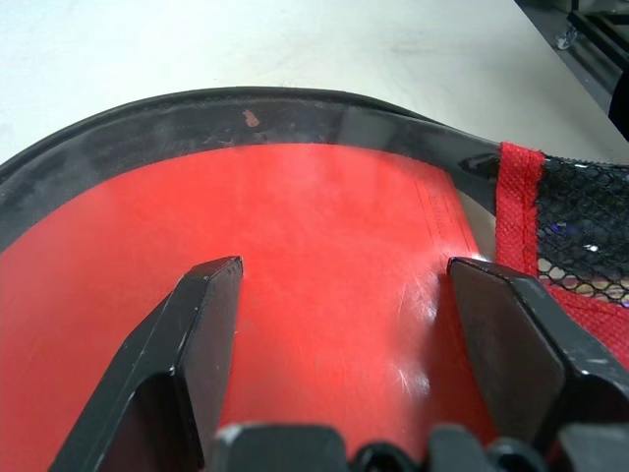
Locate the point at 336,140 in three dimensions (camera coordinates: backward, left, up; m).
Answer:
(-0.143, -0.007, 0.036)

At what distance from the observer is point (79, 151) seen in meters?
0.127

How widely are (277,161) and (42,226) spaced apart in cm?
7.7

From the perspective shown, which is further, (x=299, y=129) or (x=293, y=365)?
(x=299, y=129)

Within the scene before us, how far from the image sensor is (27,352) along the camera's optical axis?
0.316ft

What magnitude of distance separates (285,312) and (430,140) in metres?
0.079

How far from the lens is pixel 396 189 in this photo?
0.132 m

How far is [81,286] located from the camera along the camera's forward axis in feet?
0.351

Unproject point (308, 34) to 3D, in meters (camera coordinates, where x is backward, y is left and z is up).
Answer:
(-0.224, 0.005, 0.118)

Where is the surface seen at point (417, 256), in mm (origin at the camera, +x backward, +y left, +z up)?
(-116, -30, -6)

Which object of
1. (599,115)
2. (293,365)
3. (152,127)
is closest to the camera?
(293,365)

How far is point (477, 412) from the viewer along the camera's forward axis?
8.9cm

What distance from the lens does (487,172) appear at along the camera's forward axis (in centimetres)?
12.4

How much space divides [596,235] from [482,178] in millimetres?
36

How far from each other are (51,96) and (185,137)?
94mm

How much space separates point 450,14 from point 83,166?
0.238 meters

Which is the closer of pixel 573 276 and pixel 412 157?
pixel 573 276

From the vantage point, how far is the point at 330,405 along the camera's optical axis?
0.090m

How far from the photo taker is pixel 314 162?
13.9 cm

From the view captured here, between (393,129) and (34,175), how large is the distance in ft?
0.392

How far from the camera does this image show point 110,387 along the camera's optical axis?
0.058 metres

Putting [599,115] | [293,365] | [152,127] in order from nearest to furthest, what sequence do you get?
[293,365] < [152,127] < [599,115]

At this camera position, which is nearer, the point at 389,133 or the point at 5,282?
the point at 5,282
